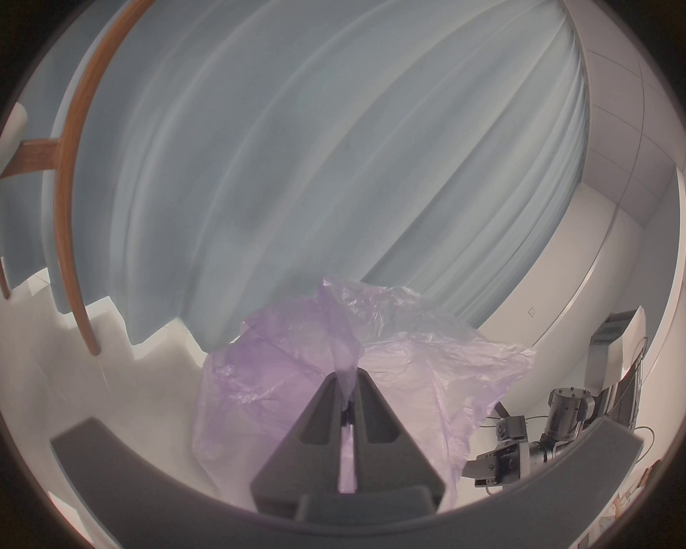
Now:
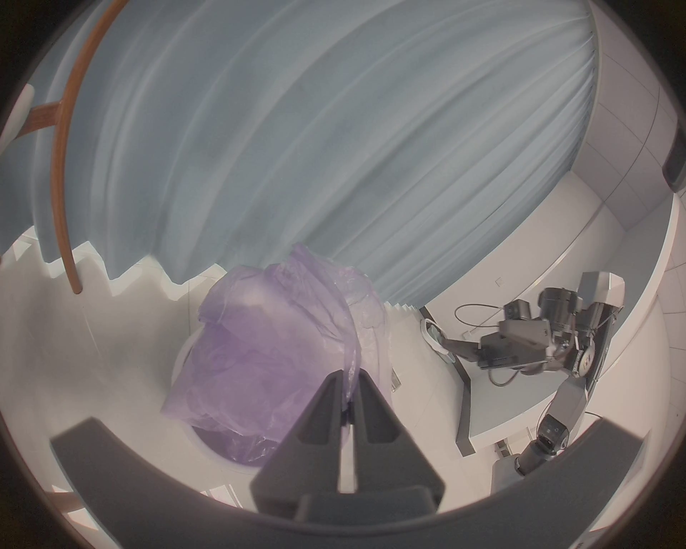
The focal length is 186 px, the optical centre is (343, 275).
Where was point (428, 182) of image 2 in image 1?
[465, 228]
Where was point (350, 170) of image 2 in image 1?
[399, 228]
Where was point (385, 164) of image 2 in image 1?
[426, 215]
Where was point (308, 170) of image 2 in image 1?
[354, 230]
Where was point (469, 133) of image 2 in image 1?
[502, 172]
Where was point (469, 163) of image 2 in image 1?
[501, 201]
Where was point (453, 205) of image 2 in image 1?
[488, 246]
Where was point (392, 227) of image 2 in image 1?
[432, 278]
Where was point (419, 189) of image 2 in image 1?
[457, 236]
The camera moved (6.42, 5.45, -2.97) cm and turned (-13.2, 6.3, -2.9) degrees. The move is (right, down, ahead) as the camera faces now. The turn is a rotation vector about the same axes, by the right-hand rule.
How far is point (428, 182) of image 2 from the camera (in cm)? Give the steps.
Same point in image 1: (465, 228)
Lens distortion: too large to triangulate
Depth by eye: about 54.9 cm
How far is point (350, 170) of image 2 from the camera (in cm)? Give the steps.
Same point in image 1: (399, 228)
Lens distortion: too large to triangulate
Depth by eye: about 36.1 cm
